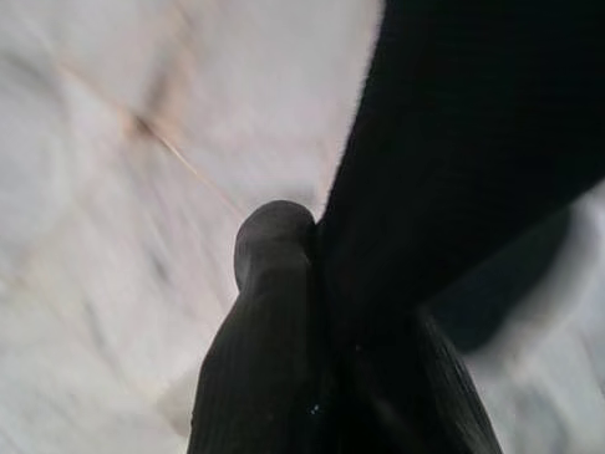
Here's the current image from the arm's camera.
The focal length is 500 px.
Weighing the point at (163, 45) against the point at (1, 197) for camera distance, the nearer is the point at (163, 45).
Between the point at (214, 77) and the marble floor at (40, 166), the one closer to the camera is the point at (214, 77).
Relative to the camera, the point at (49, 443) sits at a depth of 36.1 inches.
In camera coordinates, the point at (120, 198) has a depth of 29.2 inches.
